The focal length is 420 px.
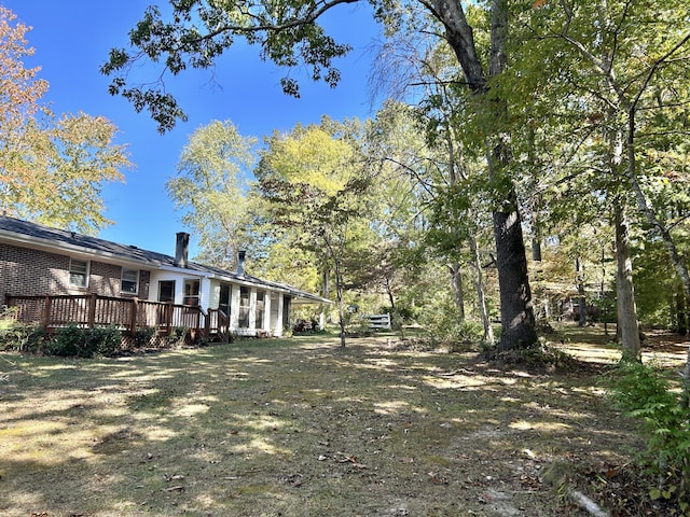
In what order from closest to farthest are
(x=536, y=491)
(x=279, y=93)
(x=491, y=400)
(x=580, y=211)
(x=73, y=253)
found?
(x=536, y=491) < (x=491, y=400) < (x=580, y=211) < (x=279, y=93) < (x=73, y=253)

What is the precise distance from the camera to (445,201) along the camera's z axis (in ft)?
28.1

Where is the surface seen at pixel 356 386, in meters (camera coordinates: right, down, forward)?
(0.19, 2.11, 6.94)

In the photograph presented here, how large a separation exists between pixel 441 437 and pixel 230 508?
8.07 ft

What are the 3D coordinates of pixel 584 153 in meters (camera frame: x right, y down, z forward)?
(4.13, -1.81, 7.24)

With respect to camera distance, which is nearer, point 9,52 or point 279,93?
point 279,93

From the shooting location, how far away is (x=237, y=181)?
32.6m

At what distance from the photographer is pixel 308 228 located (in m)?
13.5

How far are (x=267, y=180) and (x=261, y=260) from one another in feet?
61.6

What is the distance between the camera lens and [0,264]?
10.9m

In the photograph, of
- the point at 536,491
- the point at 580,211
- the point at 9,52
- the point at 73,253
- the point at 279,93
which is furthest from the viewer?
the point at 9,52

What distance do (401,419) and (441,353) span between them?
6238mm

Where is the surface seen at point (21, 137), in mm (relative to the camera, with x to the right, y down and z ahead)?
(-15515, -5808, 20156)

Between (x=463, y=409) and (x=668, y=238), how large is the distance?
3.29m

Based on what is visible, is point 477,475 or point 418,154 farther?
point 418,154

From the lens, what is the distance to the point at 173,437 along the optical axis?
419 centimetres

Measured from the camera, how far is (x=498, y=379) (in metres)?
7.37

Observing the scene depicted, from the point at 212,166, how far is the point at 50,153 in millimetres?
11317

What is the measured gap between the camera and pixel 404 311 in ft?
94.0

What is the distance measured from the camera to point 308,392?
6.41 meters

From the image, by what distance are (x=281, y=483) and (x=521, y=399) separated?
417 centimetres

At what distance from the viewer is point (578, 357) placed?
1025 centimetres

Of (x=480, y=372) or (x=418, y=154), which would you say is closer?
(x=480, y=372)
